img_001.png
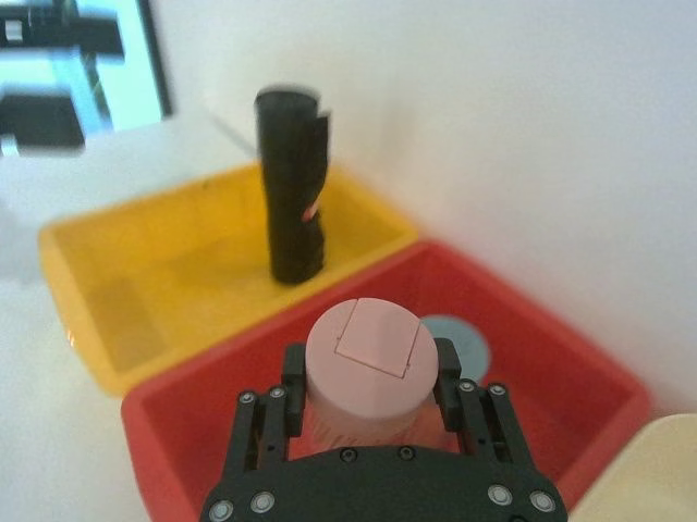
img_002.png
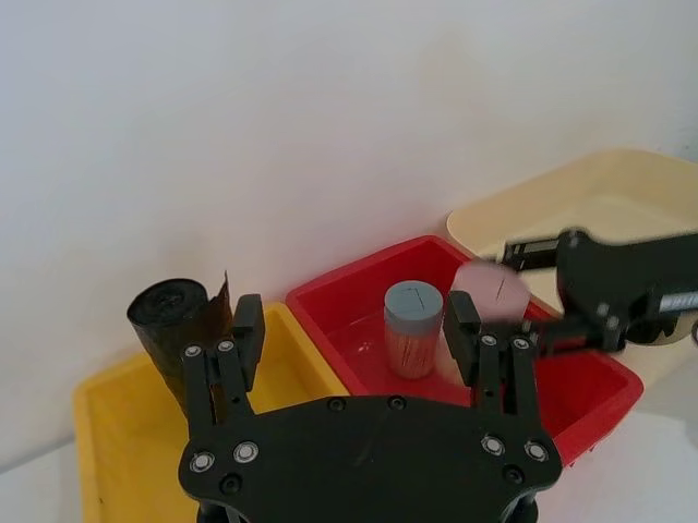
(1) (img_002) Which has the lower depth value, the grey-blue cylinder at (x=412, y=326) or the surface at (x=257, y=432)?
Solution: The surface at (x=257, y=432)
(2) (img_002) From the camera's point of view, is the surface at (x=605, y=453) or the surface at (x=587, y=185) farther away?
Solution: The surface at (x=587, y=185)
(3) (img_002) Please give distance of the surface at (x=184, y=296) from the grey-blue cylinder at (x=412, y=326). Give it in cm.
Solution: Around 18 cm
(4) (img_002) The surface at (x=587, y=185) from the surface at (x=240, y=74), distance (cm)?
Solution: Around 52 cm
